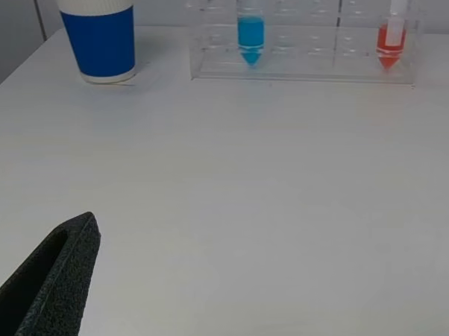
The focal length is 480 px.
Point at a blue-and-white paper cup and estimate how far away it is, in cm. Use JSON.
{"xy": [96, 36], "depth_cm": 46.7}
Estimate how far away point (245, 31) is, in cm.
49.5
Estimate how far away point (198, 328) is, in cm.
26.7
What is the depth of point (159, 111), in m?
0.463
